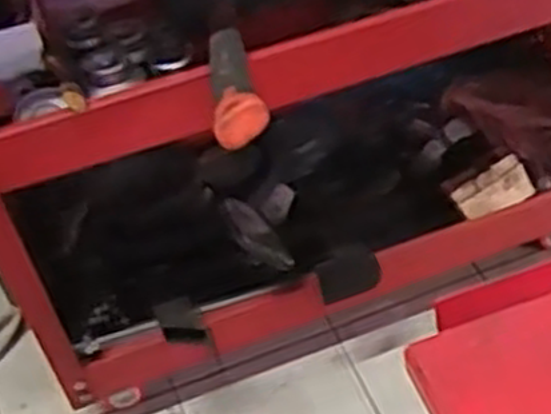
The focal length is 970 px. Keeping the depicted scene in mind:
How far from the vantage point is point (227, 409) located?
109.7cm

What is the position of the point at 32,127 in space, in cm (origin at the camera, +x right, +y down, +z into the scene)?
(-19.7, -6.4, 84.9)

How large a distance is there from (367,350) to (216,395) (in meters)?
0.186

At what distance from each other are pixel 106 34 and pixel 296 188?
368mm

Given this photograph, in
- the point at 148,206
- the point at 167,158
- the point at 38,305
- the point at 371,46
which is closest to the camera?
the point at 371,46

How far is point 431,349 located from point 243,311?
396 millimetres

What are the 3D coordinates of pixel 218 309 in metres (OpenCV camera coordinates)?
(-0.061, 0.112, 1.074)

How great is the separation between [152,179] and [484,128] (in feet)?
1.444

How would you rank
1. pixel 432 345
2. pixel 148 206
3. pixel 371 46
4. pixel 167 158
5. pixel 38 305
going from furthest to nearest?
1. pixel 167 158
2. pixel 148 206
3. pixel 38 305
4. pixel 371 46
5. pixel 432 345

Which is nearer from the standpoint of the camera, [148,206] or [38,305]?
[38,305]

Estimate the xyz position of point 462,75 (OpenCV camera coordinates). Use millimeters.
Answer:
(226, -159, 1171)

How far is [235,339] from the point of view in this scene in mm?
1108

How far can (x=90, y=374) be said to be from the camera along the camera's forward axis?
104.3 cm

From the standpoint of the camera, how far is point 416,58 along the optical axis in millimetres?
949

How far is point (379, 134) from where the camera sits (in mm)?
1229

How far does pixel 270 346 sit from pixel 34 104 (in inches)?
16.24

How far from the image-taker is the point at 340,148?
1.252 metres

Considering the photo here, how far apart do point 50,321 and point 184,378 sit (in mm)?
176

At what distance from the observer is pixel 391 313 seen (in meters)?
1.175

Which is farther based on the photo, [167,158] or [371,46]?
[167,158]

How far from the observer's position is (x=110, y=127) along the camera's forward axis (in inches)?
33.83

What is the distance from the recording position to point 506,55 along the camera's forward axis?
1.151 meters
